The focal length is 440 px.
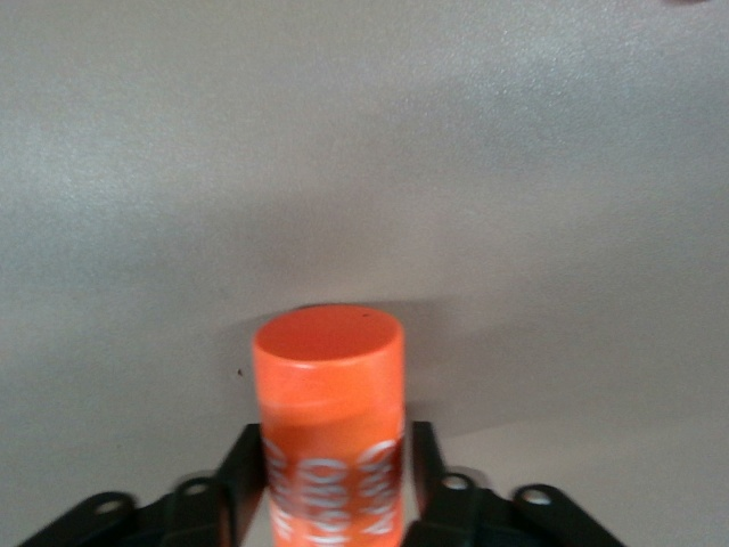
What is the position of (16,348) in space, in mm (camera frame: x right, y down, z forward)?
(-126, 25, 156)

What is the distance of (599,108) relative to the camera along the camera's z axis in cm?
14.1

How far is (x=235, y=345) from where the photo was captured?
0.159m

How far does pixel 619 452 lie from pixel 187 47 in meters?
0.216

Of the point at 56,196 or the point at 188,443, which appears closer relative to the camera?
the point at 56,196

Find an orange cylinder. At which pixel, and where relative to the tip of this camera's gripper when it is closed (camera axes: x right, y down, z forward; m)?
(328, 376), offset (0.000, -0.035, -0.044)

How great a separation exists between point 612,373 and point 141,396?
0.586 feet

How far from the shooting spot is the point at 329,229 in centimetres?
14.9

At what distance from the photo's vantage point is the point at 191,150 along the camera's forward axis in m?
0.140

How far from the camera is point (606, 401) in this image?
17.2cm

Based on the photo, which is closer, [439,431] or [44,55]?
[44,55]

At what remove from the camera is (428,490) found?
119 mm

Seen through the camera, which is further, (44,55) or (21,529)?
(21,529)

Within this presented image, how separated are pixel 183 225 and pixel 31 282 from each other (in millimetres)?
57

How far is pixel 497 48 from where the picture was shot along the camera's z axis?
13.5 cm

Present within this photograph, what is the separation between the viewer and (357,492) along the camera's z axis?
5.09 inches

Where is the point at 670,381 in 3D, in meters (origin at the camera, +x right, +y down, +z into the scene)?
(0.118, 0.040, 0.171)

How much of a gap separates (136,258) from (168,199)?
0.077 ft
